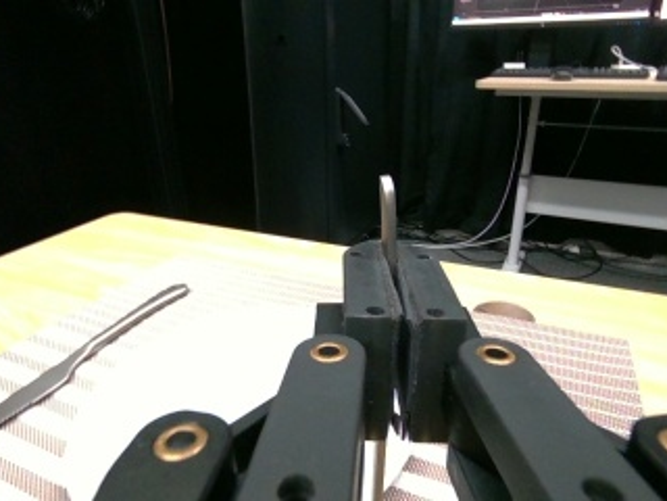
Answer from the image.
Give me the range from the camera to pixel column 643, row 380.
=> That's 294 mm.
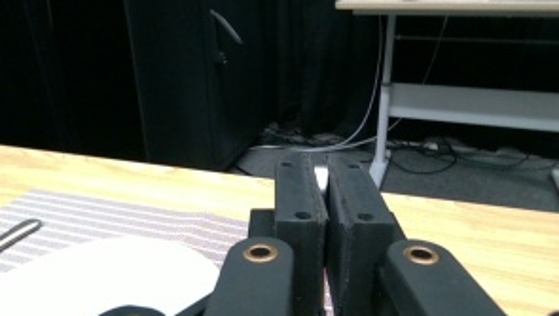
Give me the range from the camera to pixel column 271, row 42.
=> That's 2047 mm.
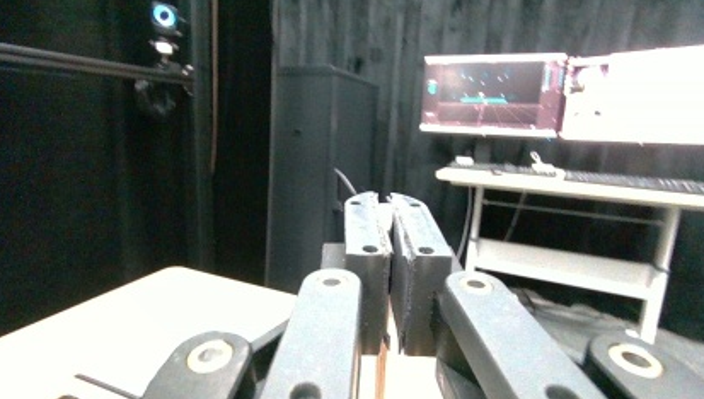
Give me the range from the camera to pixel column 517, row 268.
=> That's 1712 mm.
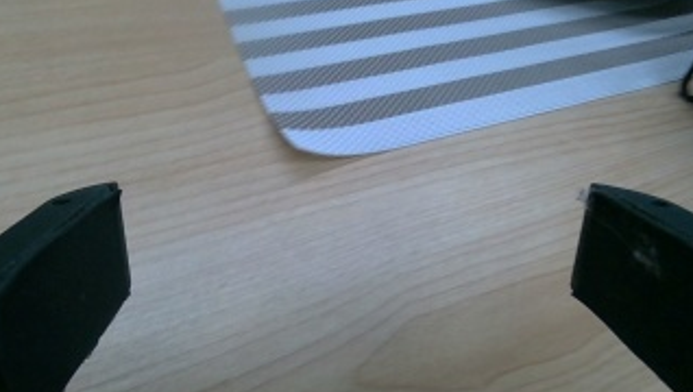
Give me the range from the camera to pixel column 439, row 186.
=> That's 166 mm.
